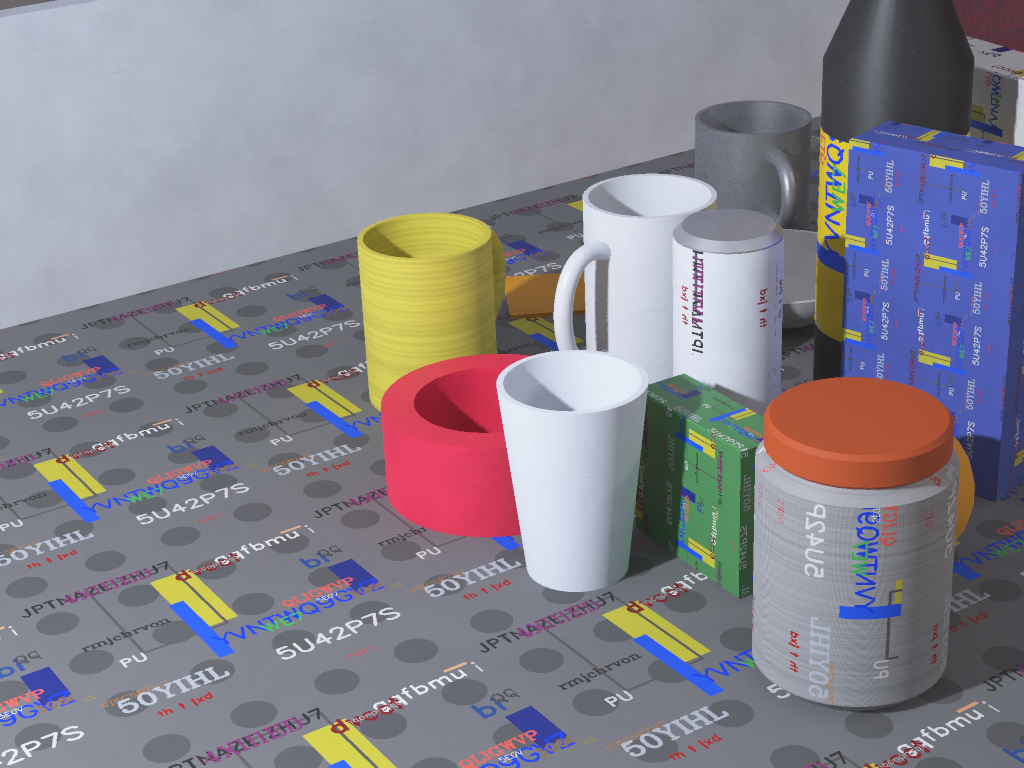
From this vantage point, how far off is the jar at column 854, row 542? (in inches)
28.5
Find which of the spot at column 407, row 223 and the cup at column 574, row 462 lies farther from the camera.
spot at column 407, row 223
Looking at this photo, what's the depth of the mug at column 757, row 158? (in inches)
47.9
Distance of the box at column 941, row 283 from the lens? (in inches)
35.2
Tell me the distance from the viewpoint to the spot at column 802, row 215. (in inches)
49.1
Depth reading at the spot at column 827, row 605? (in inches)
29.1
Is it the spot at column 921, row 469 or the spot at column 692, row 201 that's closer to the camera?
spot at column 921, row 469
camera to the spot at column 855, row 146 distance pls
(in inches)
35.4
